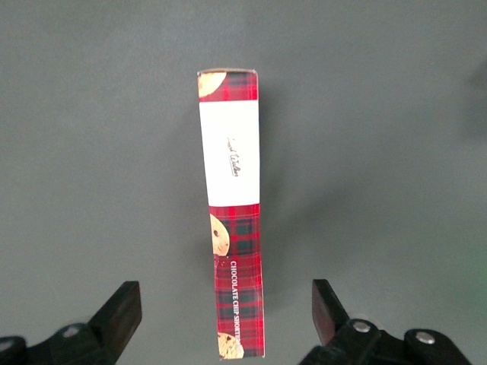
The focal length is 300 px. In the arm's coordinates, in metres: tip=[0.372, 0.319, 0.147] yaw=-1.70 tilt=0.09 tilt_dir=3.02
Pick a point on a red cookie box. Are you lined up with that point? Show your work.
Red cookie box: at (232, 205)
Spot straight below the gripper: (229, 233)
Gap right in the picture ~ 0.003 m
Gap up in the picture ~ 0.023 m
Picture right, in the arm's axes = (cos(yaw), sin(yaw)) = (cos(-1.70), sin(-1.70)) = (-0.129, -0.992)
Picture up, in the arm's axes = (-sin(yaw), cos(yaw)) = (0.992, -0.129)
Move = gap right * picture right + gap up * picture up = 0.003 * (-0.129, -0.992) + 0.023 * (0.992, -0.129) = (0.022, -0.006) m
Goal = tip + move = (0.372, 0.319) + (0.022, -0.006) = (0.394, 0.313) m
Length of the move = sqrt(0.022**2 + (-0.006)**2) = 0.023 m
Lined up (within 0.02 m)? 0.023 >= 0.02, so no
